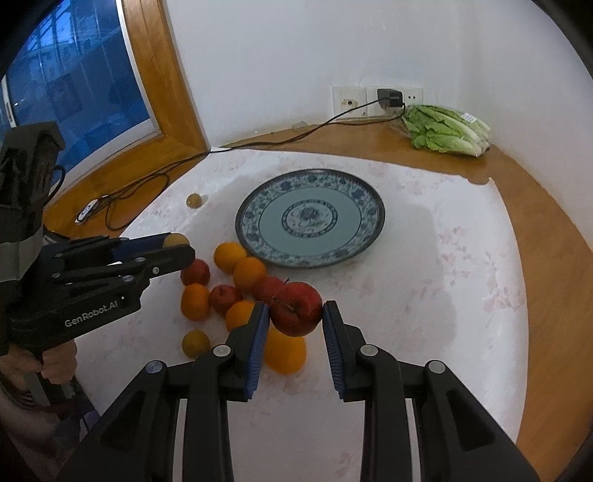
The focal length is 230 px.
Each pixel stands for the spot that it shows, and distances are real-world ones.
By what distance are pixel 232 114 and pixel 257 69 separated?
0.128 meters

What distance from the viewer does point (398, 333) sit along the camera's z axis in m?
0.171

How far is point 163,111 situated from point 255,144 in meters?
0.249

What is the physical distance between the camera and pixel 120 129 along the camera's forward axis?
0.560 m

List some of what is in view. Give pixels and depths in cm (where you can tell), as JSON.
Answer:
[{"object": "wood-framed window", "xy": [74, 85]}, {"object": "red apple", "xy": [295, 313], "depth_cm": 11.4}]

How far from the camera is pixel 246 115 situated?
47.4cm

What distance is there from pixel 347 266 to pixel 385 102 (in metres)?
0.446

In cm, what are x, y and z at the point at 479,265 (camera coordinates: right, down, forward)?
(19.8, 1.7, 18.8)

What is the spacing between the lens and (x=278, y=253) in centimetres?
24.1

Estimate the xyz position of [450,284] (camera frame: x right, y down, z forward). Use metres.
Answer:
(0.151, 0.034, 0.186)

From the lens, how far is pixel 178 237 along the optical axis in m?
0.169

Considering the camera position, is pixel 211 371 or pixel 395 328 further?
pixel 395 328

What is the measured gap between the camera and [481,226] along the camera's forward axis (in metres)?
0.220

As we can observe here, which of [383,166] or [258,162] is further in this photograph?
[258,162]

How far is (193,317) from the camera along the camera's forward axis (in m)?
0.189

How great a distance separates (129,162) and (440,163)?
2.400ft

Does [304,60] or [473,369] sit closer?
[473,369]

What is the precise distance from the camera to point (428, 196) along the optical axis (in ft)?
0.901
